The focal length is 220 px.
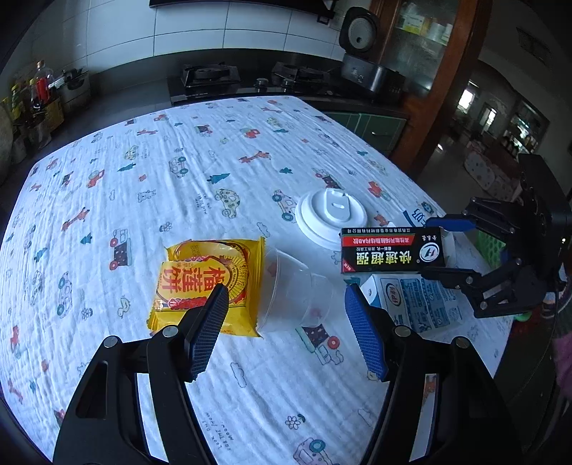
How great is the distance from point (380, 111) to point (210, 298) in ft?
3.397

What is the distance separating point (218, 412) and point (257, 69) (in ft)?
4.024

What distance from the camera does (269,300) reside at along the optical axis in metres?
0.138

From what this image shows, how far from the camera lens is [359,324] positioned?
0.094 m

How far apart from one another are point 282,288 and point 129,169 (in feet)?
0.979

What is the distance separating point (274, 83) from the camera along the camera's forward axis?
0.719 meters

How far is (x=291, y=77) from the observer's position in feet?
2.499

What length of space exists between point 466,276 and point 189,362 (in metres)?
0.209

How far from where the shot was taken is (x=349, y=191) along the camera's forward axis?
1.011ft

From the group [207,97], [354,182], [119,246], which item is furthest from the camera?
[207,97]

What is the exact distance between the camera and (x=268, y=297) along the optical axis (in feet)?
0.454

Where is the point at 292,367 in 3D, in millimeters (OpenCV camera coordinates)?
(4, 108, 152)

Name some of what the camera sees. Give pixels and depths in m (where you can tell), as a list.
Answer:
- flattened milk carton [418,304]: 0.164 m
- rice cooker [361,47]
- black box [390,250]: 0.191 m
- green basket [489,247]
- white round lid [322,215]: 0.243 m
- yellow snack wrapper [211,272]: 0.154 m

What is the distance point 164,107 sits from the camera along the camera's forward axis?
45.1 centimetres

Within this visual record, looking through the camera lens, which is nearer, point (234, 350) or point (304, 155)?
point (234, 350)

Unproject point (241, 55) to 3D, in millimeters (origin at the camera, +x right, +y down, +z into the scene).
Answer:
(-225, -848, 803)

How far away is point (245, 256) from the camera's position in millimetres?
160

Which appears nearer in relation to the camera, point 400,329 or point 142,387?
point 400,329
